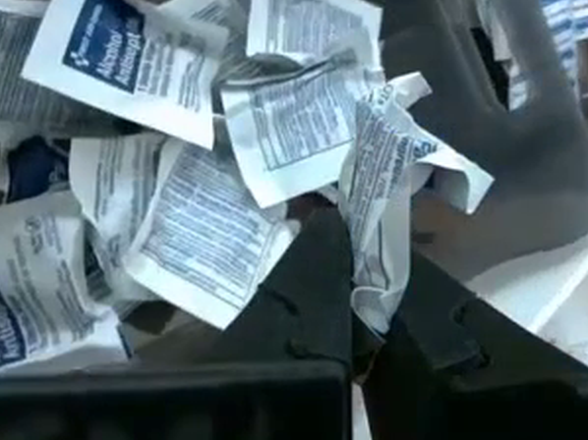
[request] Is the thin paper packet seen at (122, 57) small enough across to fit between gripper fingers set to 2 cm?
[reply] No
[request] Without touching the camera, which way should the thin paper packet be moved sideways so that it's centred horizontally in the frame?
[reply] Right
